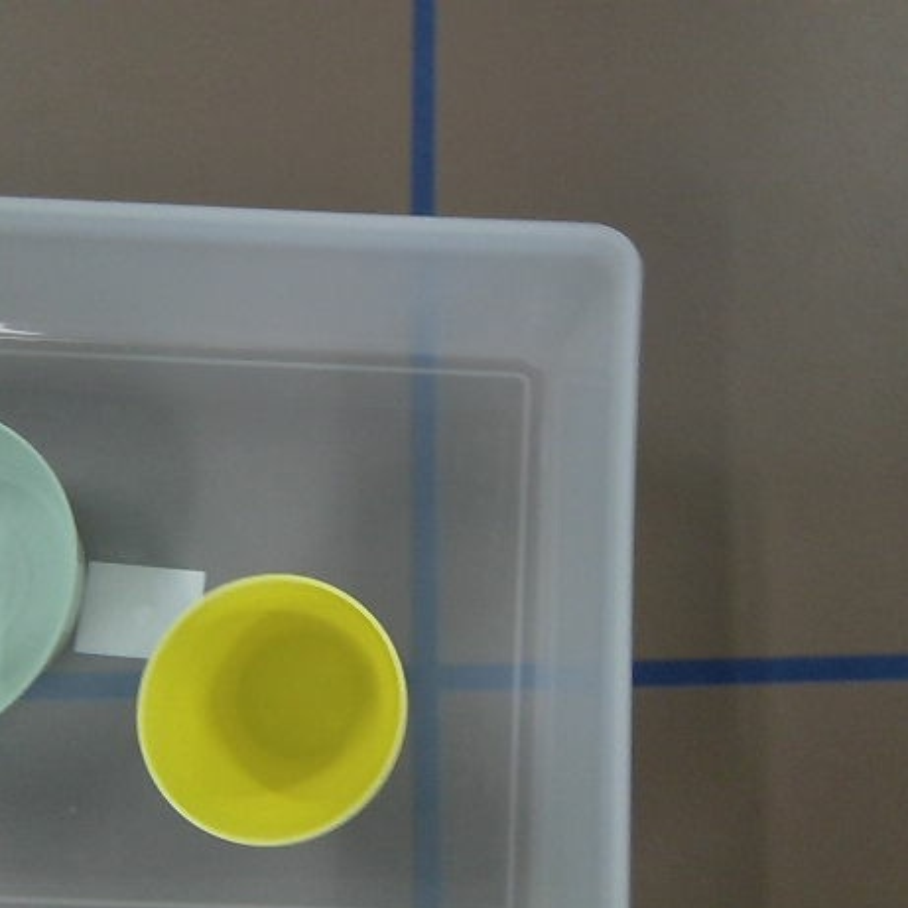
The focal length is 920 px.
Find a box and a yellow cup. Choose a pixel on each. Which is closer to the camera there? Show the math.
Box: pixel (375, 404), depth ≈ 37.5 cm
Yellow cup: pixel (272, 688), depth ≈ 32.8 cm
Comparison: 32.8 < 37.5
Closer to the camera: yellow cup
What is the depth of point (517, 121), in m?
0.390
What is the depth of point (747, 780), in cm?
36.4
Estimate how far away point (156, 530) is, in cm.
36.8
